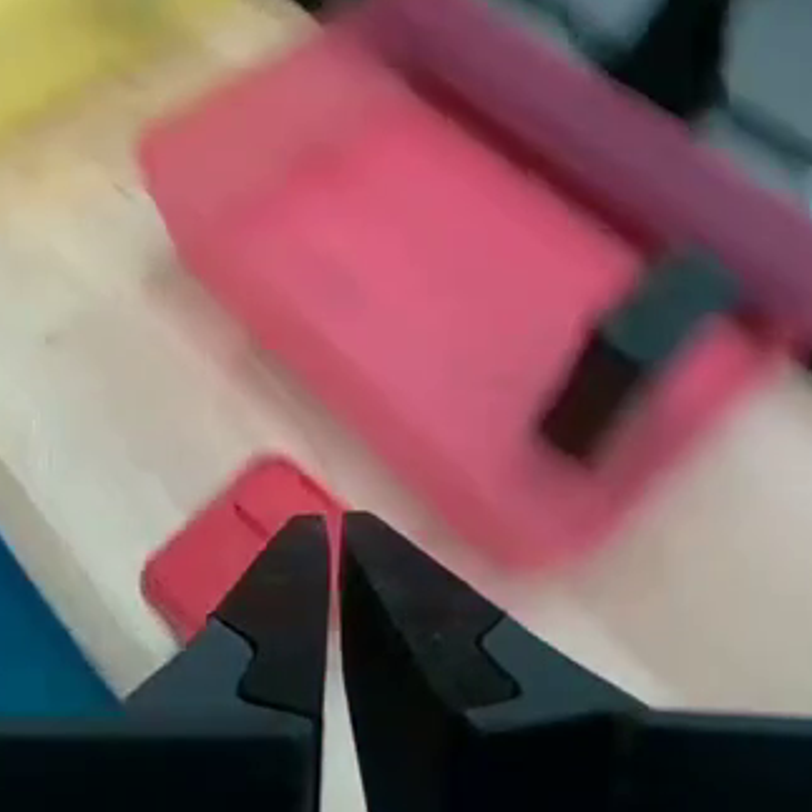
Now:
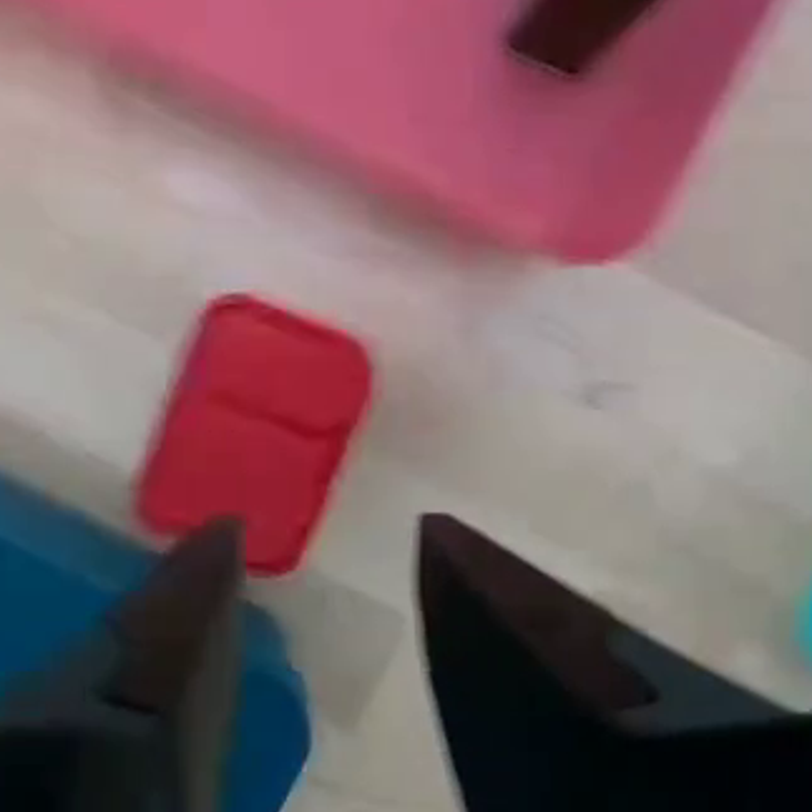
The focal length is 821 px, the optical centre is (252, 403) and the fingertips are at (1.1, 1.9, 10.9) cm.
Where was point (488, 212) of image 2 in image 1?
[492, 503]
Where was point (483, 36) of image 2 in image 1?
[521, 418]
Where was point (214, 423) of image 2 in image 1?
[226, 526]
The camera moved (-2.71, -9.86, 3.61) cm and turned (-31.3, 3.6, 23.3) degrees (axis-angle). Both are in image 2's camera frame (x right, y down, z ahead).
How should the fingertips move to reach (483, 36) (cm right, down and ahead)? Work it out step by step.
Match in image 1: (521, 418)
Lens distortion: small
Without the rotation = (521, 418) rotated by (31.3, -3.6, -23.3) degrees = (390, -184)
Disparity in y = -184 - 36 = -220 px
Pixels from centre = -184 - 403 = -587 px
Depth = (focal length * move down - pixels from centre * move ahead) / disparity = (821 * (-9.86) - (-587) * 3.61) / (-220) = (-8095.06 - (-2119.07)) / (-220) = -5975.99 / (-220) = 27.2 cm
Right of the camera = (x - centre x) * depth / focal length = (483 - 252) * 27.2 / 821 = 7.7 cm
Down from the camera = (y - centre y) * depth / focal length = (36 - 403) * 27.2 / 821 = -12.2 cm
From the fingertips = (right, down, depth) - fingertips = (7.7, -12.2, 27.2) - (1.1, 1.9, 10.9) = (6.6, -14.1, 16.3) cm
If I closed now, would that point be between the fingertips? no
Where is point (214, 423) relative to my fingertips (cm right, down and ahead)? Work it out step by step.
Match in image 1: (226, 526)
Lens distortion: small
Without the rotation = (226, 526) rotated by (31.3, -3.6, -23.3) degrees = (129, 83)
Disparity in y = 83 - 423 = -340 px
Pixels from centre = 83 - 403 = -320 px
Depth = (focal length * move down - pixels from centre * move ahead) / disparity = (821 * (-9.86) - (-320) * 3.61) / (-340) = (-8095.06 - (-1155.2)) / (-340) = -6939.86 / (-340) = 20.4 cm
Right of the camera = (x - centre x) * depth / focal length = (214 - 252) * 20.4 / 821 = -0.9 cm
Down from the camera = (y - centre y) * depth / focal length = (423 - 403) * 20.4 / 821 = 0.5 cm
From the fingertips = (right, down, depth) - fingertips = (-0.9, 0.5, 20.4) - (1.1, 1.9, 10.9) = (-2.0, -1.4, 9.5) cm
If I closed now, would that point be between the fingertips? no
